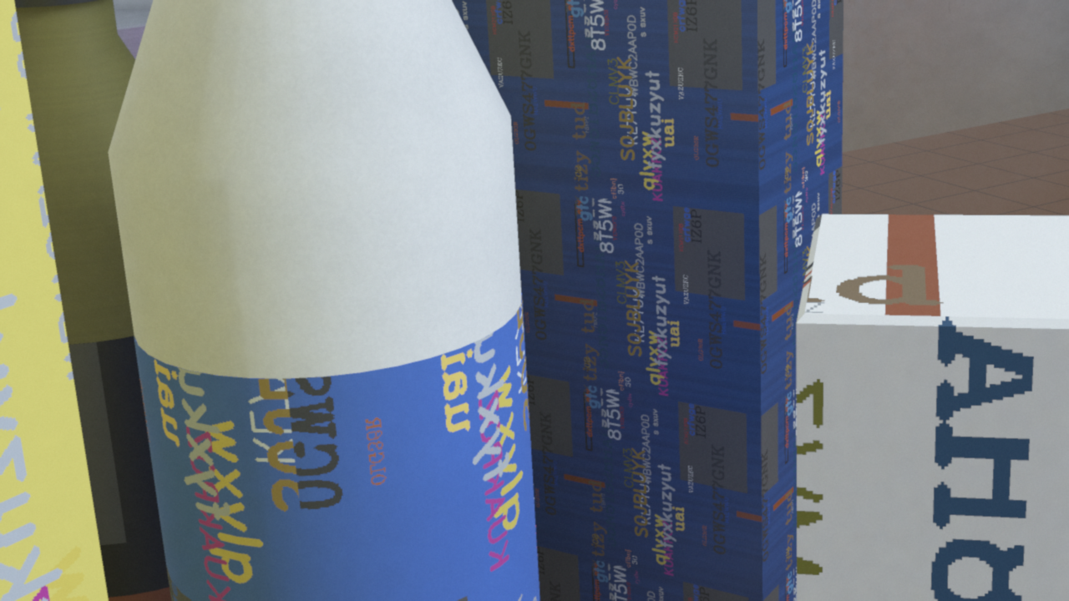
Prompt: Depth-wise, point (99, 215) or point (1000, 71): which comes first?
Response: point (99, 215)

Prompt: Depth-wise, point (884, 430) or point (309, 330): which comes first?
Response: point (884, 430)

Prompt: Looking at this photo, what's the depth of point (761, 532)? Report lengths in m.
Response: 0.390 meters

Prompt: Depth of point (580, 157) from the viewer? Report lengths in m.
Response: 0.386 meters

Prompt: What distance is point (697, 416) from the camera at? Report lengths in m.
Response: 0.390 meters

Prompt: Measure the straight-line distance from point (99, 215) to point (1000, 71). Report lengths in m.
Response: 2.628 meters

